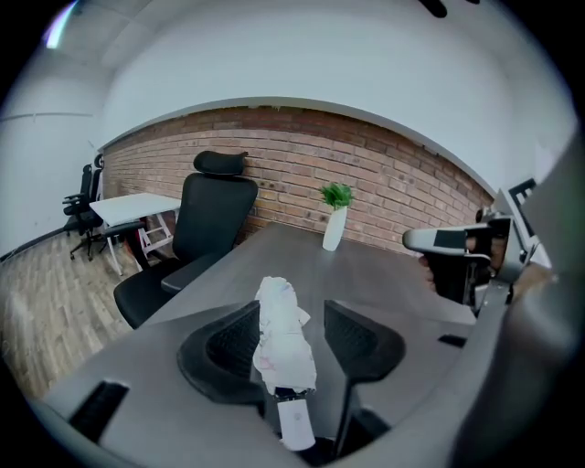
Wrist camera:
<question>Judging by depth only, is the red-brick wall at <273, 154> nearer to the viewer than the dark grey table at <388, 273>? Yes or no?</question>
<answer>No.</answer>
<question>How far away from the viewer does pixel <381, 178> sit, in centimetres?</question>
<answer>66.9 centimetres.</answer>
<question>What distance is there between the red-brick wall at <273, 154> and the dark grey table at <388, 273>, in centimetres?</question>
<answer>83.9 centimetres.</answer>
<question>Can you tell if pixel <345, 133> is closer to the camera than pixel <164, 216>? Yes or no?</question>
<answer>Yes.</answer>
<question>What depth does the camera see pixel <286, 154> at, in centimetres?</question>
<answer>71.9 centimetres.</answer>
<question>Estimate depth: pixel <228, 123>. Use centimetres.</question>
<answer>70.1 centimetres.</answer>
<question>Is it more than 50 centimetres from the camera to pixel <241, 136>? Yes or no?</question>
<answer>Yes.</answer>
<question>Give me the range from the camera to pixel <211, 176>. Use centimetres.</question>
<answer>71.4 centimetres.</answer>
